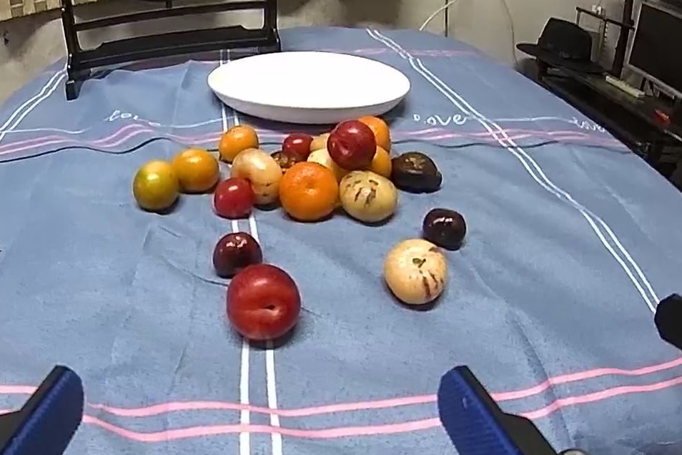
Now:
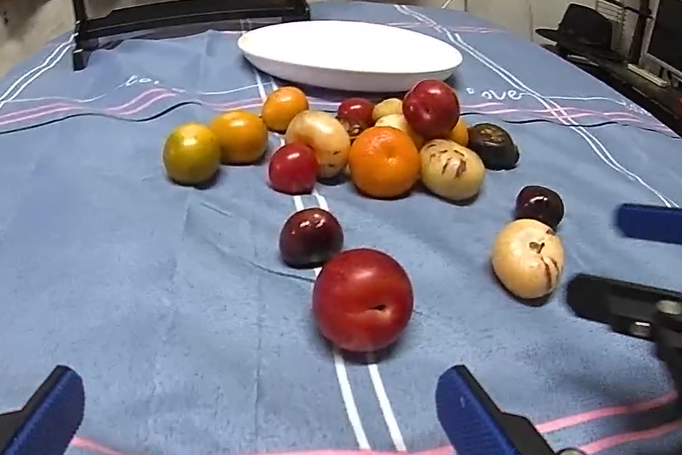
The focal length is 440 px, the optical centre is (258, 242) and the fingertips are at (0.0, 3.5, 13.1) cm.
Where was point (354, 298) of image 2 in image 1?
[250, 300]
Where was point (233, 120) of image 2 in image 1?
[190, 157]
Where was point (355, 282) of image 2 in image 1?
[251, 288]
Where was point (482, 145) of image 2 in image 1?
[404, 173]
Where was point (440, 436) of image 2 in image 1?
[304, 402]
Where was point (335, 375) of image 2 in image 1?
[240, 356]
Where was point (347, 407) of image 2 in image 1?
[242, 376]
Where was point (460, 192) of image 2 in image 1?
[371, 216]
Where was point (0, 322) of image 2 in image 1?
[5, 317]
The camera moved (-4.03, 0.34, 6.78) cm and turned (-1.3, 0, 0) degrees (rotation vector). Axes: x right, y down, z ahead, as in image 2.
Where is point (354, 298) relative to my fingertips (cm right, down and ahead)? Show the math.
In image 1: (250, 300)
Lens distortion: small
Corrected for the turn = (250, 300) rotated by (1.3, 0, 0) degrees = (250, 290)
Shift in x = 250 - 354 = -104 px
Pixels from centre = 250 - 258 = -8 px
Depth = (focal length * move right - pixels from centre * move ahead) / shift = (440 * (-4.03) - (-8) * 6.78) / (-104) = (-1773.2 - (-54.24)) / (-104) = -1718.96 / (-104) = 16.5 cm
Right of the camera = (x - centre x) * depth / focal length = (354 - 258) * 16.5 / 440 = 3.6 cm
Down from the camera = (y - centre y) * depth / focal length = (298 - 242) * 16.5 / 440 = 2.1 cm
From the fingertips = (right, down, depth) - fingertips = (3.6, 2.1, 16.5) - (0.0, 3.5, 13.1) = (3.6, -1.4, 3.4) cm
Between the fingers? no
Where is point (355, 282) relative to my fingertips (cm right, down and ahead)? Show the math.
In image 1: (251, 288)
Lens distortion: small
Corrected for the turn = (251, 288) rotated by (1.3, 0, 0) degrees = (251, 278)
Shift in x = 251 - 355 = -104 px
Pixels from centre = 251 - 258 = -7 px
Depth = (focal length * move right - pixels from centre * move ahead) / shift = (440 * (-4.03) - (-7) * 6.78) / (-104) = (-1773.2 - (-47.46)) / (-104) = -1725.74 / (-104) = 16.6 cm
Right of the camera = (x - centre x) * depth / focal length = (355 - 258) * 16.6 / 440 = 3.7 cm
Down from the camera = (y - centre y) * depth / focal length = (282 - 242) * 16.6 / 440 = 1.5 cm
From the fingertips = (right, down, depth) - fingertips = (3.7, 1.5, 16.6) - (0.0, 3.5, 13.1) = (3.7, -2.0, 3.5) cm
Between the fingers? no
